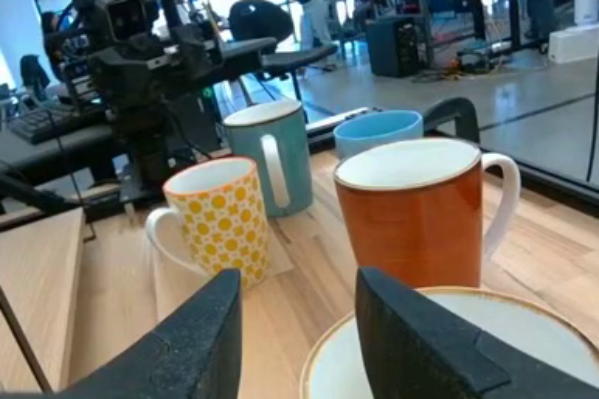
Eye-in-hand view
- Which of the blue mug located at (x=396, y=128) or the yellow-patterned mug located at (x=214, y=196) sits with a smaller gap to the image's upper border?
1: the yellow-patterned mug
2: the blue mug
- 2
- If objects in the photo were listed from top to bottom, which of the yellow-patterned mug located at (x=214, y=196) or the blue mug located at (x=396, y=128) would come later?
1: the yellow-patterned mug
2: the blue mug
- 1
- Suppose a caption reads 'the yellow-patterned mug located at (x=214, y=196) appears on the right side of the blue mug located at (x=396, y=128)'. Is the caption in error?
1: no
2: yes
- 2
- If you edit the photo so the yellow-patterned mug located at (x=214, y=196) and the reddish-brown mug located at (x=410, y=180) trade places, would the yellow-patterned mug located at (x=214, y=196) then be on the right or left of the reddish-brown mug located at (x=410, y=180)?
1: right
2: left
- 1
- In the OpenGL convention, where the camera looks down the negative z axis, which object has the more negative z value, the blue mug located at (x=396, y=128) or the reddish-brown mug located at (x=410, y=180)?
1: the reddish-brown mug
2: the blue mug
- 2
